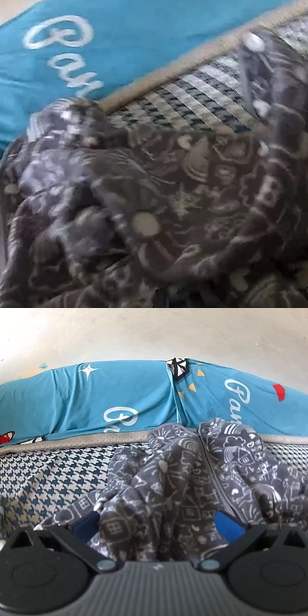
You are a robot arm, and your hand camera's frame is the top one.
Out of the surface at x=38, y=130 and the surface at x=54, y=0, closest to the camera is the surface at x=38, y=130.
For the surface at x=85, y=31 versus the surface at x=188, y=96, closer to the camera is the surface at x=188, y=96.
The distance separating the surface at x=185, y=111 and the surface at x=206, y=25 is roughly 17 cm.
Relative to the surface at x=185, y=111, the surface at x=128, y=38 is further back by 9 cm.
The actual distance between the surface at x=85, y=31 and the surface at x=38, y=130 is close to 16 cm.
